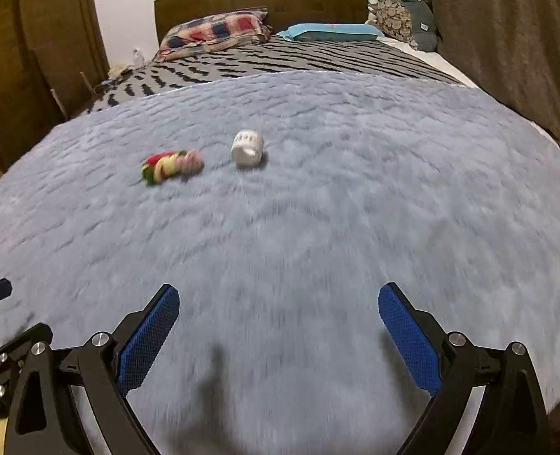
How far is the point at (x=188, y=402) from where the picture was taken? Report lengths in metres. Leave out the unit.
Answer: 0.116
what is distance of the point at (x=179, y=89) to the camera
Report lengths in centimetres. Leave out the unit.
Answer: 56.0
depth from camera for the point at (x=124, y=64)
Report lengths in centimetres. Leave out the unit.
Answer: 142.7
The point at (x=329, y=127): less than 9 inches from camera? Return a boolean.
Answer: false
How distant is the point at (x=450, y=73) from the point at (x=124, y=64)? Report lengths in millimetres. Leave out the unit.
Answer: 2169
